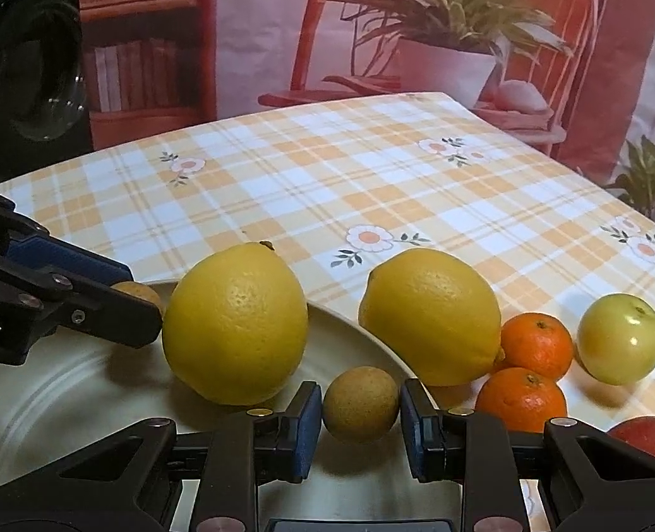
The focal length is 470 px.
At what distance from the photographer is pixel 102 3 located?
0.529 meters

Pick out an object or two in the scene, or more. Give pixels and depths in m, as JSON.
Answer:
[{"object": "washing machine", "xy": [4, 55], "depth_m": 0.740}, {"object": "white plate", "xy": [35, 421], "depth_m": 0.164}, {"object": "big lemon", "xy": [234, 323], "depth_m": 0.158}]

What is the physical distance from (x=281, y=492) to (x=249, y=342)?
0.057 metres

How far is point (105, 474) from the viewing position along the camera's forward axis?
7.2cm

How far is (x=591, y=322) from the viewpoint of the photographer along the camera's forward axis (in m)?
0.203

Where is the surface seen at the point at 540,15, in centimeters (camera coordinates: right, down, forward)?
(29.0, -35.4, 54.0)

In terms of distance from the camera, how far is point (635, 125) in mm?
625

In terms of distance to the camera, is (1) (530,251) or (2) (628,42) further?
(2) (628,42)

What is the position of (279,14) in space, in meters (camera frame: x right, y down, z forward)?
(-0.068, -0.335, 0.563)

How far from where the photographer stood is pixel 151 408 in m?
0.180

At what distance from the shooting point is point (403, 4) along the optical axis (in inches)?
21.61

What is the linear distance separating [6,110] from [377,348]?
1.011 meters

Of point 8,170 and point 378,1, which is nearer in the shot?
point 378,1

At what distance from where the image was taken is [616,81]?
1.928 feet

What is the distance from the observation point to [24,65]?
84.6 centimetres

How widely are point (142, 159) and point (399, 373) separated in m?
0.301

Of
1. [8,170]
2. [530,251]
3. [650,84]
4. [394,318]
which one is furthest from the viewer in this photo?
[8,170]

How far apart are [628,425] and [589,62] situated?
635 mm
